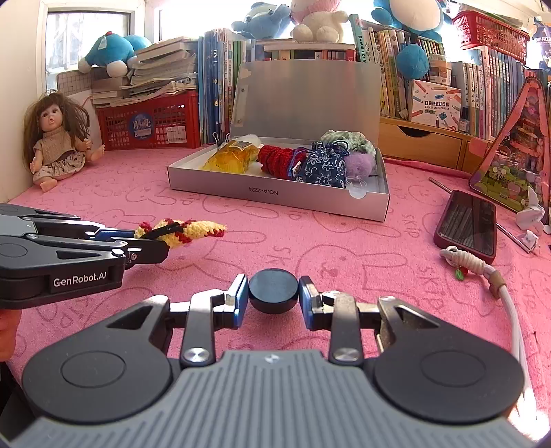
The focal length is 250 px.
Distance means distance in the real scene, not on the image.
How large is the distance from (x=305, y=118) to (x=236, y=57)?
231 mm

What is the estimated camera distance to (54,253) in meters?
0.09

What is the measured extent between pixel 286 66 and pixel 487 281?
538 mm

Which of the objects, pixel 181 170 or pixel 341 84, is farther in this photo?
pixel 341 84

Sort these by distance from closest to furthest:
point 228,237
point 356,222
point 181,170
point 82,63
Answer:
point 228,237 → point 356,222 → point 181,170 → point 82,63

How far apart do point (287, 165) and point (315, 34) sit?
387mm

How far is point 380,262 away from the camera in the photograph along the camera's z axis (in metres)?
0.22

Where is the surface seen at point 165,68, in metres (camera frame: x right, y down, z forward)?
(-0.266, -0.375, 0.520)

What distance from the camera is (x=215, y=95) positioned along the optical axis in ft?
1.79

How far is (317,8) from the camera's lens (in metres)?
0.47

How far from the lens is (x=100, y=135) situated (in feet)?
2.16

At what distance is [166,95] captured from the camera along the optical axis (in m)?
0.49

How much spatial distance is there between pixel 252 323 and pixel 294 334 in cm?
3.0

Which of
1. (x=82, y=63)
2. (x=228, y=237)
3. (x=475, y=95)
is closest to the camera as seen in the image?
(x=228, y=237)

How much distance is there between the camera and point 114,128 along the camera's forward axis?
644mm

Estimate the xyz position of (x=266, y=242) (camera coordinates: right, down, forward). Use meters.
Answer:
(-0.006, 0.022, 0.246)

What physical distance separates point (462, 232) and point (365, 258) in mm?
133

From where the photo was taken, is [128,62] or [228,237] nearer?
[228,237]

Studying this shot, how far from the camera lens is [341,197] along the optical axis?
281 millimetres

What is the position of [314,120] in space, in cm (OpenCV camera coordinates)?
(8.7, -20.6, 50.2)

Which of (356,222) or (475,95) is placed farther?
(475,95)

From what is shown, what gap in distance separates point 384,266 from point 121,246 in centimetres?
21.1

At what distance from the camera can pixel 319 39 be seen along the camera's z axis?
47.2 centimetres
